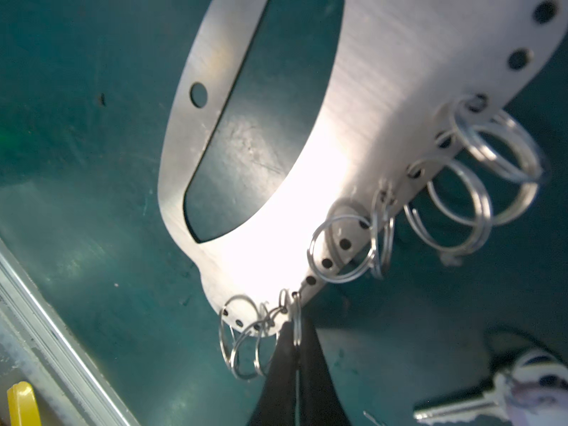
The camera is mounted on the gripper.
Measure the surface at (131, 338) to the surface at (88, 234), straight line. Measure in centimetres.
Looks like 7.0 cm.
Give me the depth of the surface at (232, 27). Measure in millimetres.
The camera is 70 mm from the surface at (232, 27).
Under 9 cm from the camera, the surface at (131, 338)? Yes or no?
no
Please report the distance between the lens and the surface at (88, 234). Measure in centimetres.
Depth: 14.1 cm.
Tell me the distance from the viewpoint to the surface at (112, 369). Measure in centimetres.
Its depth is about 19.3 cm.
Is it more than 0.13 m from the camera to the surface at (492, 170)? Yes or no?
no
